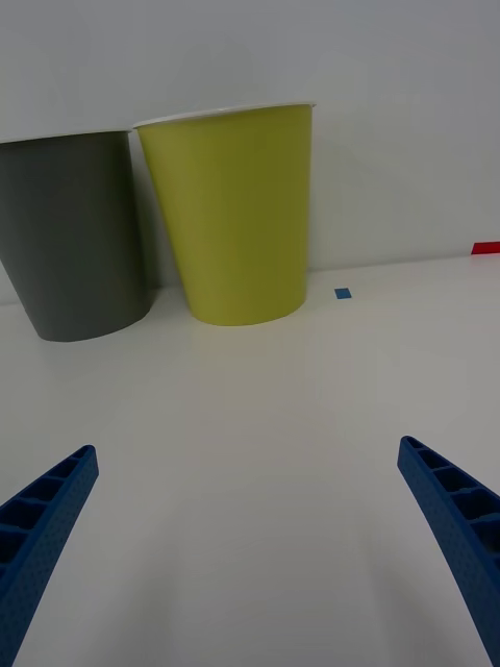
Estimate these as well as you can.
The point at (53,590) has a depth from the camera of 22cm.
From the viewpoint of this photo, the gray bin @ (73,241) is 45cm away.
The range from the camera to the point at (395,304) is 50cm.
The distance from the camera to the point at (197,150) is 39cm.
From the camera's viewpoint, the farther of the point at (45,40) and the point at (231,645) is the point at (45,40).
